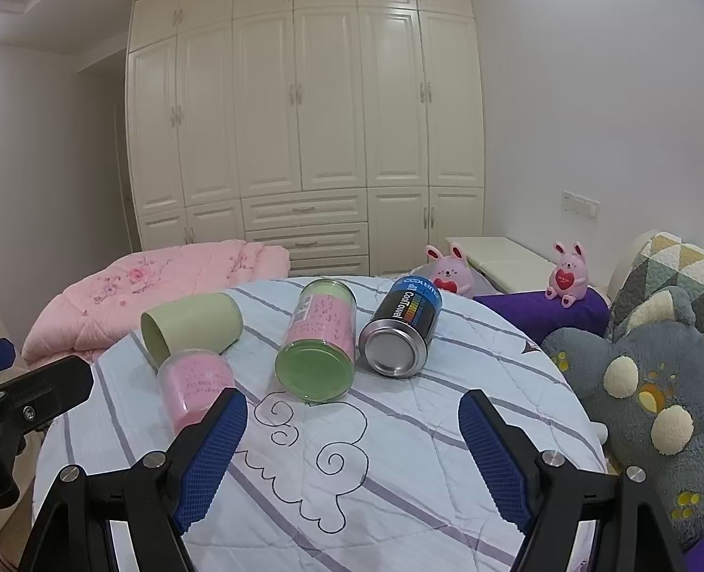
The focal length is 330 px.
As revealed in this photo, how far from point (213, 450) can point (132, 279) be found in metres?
1.28

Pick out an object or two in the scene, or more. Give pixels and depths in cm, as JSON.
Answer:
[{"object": "blue can", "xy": [403, 335], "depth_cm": 27.2}, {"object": "pink-labelled jar", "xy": [321, 348], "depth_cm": 24.8}]

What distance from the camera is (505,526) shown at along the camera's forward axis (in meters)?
0.14

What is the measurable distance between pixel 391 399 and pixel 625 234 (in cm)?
110.2

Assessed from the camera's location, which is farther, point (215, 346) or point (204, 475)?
point (215, 346)

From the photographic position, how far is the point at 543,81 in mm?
1099

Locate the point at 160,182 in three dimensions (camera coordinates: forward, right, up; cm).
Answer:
(182.1, -125.7, 70.4)

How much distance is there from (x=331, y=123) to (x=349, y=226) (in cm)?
65.8

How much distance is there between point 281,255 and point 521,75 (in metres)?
1.56

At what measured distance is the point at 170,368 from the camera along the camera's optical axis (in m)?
0.23

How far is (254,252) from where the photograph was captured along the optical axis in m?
1.46

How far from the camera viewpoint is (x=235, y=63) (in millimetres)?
1579

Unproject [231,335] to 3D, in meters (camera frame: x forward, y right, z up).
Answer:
(0.341, -0.133, -0.053)

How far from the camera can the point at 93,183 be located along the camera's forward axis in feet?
7.68

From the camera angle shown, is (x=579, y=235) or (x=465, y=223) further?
(x=465, y=223)

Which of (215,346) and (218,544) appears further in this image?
(215,346)

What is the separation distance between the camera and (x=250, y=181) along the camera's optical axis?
1.88 meters

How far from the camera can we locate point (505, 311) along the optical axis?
27.65 inches
